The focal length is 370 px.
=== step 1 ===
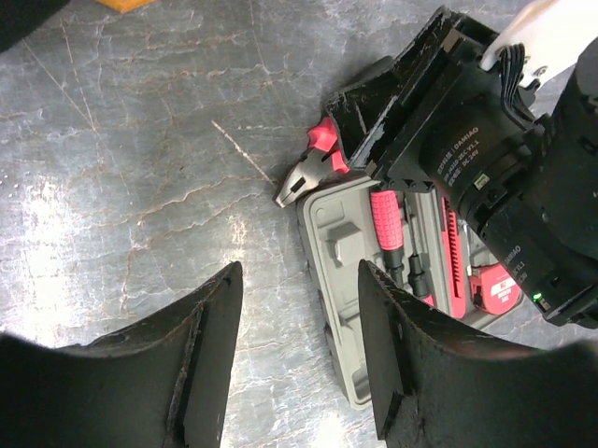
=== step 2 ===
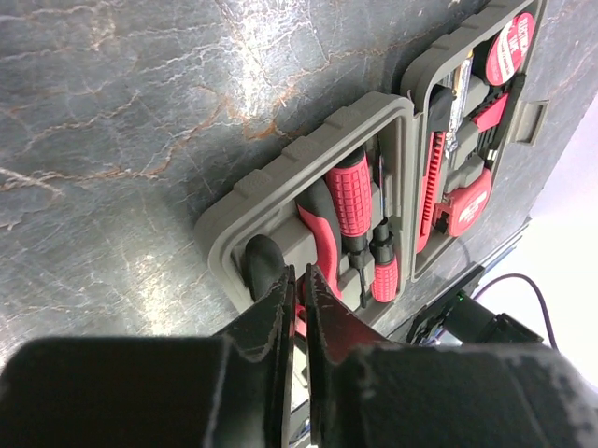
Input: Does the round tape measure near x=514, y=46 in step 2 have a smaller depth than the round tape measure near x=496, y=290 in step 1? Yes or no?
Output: yes
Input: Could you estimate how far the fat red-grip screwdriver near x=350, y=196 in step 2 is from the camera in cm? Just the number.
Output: 17.9
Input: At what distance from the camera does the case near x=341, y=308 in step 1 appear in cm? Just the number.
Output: 32.8
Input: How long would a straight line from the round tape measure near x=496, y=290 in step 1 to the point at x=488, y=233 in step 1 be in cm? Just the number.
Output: 25.2
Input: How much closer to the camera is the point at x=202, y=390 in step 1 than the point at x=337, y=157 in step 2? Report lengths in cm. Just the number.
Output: 6.5
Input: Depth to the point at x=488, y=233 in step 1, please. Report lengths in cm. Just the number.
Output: 17.6
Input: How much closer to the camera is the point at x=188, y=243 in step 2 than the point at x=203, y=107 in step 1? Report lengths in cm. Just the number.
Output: 10.0
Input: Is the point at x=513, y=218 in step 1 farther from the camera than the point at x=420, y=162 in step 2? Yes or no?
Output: no
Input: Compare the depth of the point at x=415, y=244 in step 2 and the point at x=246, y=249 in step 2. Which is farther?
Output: point at x=415, y=244 in step 2
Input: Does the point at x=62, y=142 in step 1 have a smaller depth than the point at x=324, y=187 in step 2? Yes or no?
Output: no
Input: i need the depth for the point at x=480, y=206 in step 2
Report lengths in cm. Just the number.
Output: 33.1
